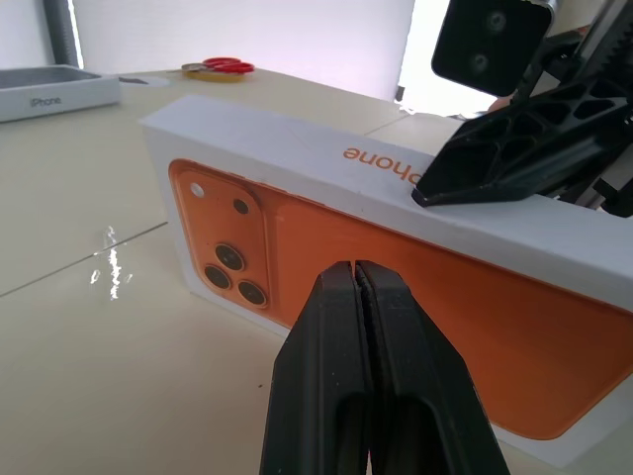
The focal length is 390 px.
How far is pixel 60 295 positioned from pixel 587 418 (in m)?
0.22

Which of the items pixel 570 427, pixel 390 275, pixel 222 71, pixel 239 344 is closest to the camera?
pixel 390 275

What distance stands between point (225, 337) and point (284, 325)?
0.03 meters

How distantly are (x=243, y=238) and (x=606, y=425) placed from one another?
0.14 m

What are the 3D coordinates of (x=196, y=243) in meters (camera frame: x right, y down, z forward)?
(-0.054, 0.002, 0.174)

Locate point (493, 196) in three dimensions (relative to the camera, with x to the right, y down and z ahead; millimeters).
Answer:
(49, -12, 109)

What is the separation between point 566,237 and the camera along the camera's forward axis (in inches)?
3.95

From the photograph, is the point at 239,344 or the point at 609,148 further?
the point at 239,344

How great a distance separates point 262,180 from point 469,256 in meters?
0.07

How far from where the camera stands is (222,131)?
0.14m

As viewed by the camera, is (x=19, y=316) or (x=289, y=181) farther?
(x=19, y=316)

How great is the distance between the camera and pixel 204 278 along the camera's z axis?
7.36 inches

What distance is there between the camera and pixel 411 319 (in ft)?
0.23

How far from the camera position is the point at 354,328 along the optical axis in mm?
65

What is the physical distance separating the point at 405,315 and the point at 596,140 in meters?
0.09

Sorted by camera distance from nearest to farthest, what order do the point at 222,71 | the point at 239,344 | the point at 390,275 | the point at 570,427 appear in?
1. the point at 390,275
2. the point at 570,427
3. the point at 239,344
4. the point at 222,71

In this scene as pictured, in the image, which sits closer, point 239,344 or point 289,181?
point 289,181

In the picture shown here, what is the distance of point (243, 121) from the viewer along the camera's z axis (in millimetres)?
148

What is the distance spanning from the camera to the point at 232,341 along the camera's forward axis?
0.18 m

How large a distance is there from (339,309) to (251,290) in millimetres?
110

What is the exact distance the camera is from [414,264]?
0.12 m

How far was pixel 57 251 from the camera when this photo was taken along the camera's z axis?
219 millimetres

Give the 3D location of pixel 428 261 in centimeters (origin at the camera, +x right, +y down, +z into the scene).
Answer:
(3.4, 0.7, 11.8)
